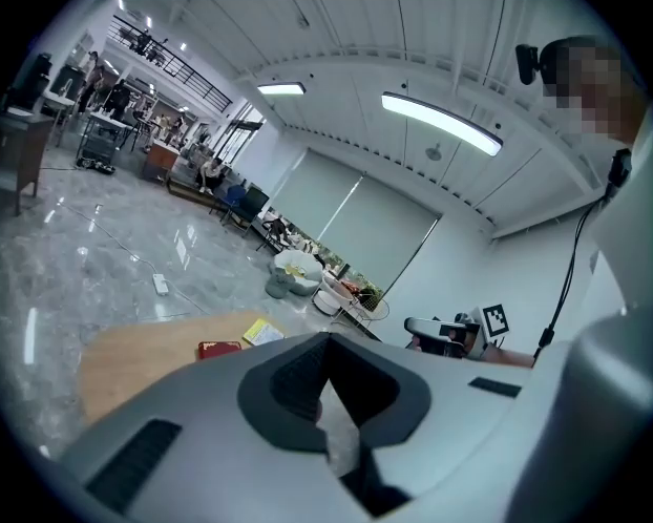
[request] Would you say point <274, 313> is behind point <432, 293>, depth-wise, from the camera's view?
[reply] no
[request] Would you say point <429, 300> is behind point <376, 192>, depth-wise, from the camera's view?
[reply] no
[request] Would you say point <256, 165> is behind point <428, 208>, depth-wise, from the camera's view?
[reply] yes
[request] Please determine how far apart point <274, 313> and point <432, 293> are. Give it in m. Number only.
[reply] 2.33
